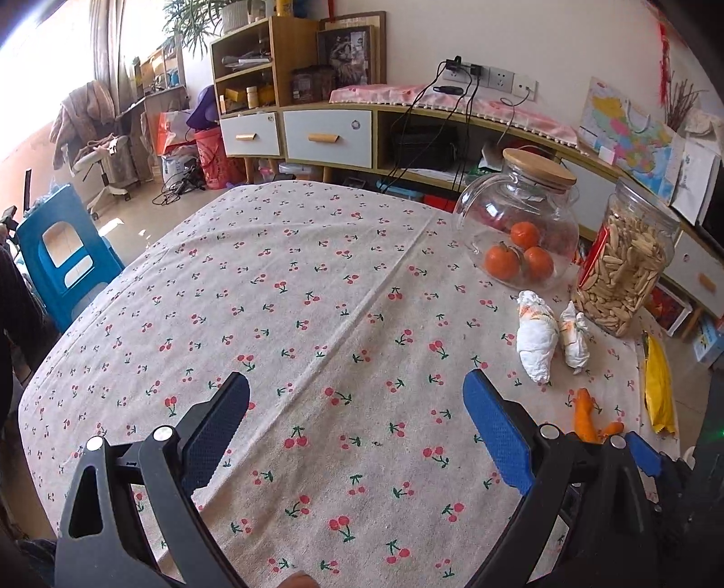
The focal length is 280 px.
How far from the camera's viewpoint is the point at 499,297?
0.840ft

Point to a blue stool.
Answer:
[68,253]

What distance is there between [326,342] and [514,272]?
0.201 meters

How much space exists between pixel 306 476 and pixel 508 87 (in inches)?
44.59

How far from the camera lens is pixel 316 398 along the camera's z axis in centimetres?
18.6

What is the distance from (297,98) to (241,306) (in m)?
0.983

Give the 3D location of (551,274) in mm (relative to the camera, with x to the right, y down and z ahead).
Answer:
(216, -28, 254)

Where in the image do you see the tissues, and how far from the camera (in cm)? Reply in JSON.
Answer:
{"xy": [535, 337], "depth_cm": 19.1}

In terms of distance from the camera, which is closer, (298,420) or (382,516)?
(382,516)

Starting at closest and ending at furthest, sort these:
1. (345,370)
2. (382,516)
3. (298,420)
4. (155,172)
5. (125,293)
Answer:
(382,516), (298,420), (345,370), (125,293), (155,172)

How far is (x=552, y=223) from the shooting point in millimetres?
218

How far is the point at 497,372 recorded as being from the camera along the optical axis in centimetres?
20.0

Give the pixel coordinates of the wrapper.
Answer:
(658,388)

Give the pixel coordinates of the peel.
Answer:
(586, 414)

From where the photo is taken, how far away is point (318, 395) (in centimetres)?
18.8

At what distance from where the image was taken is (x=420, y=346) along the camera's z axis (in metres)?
0.221

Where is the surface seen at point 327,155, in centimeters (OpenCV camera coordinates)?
(-10.4, -50.9, 89.1)

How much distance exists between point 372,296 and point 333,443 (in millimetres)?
135

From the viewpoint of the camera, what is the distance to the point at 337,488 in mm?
144

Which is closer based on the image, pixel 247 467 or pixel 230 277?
pixel 247 467

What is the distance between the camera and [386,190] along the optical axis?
2.974 ft
